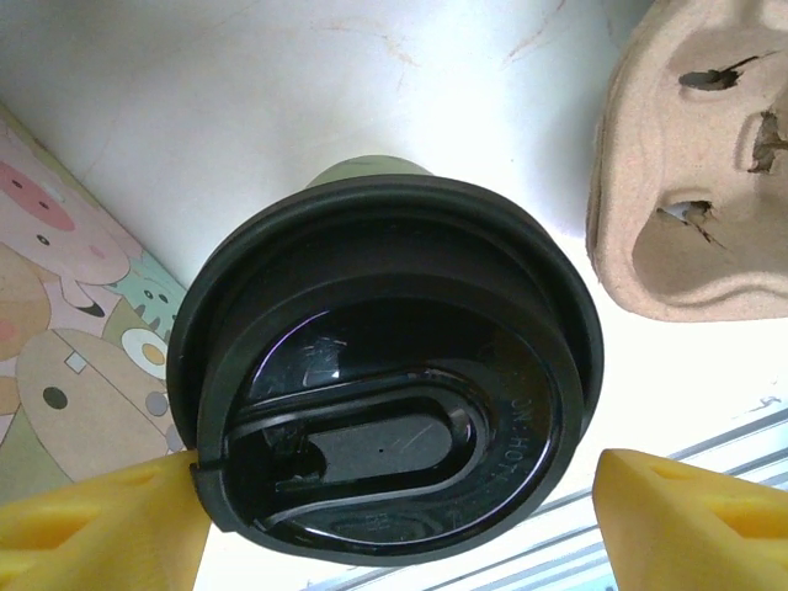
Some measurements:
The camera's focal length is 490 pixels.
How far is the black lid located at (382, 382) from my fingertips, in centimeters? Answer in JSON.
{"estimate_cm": 2.4}

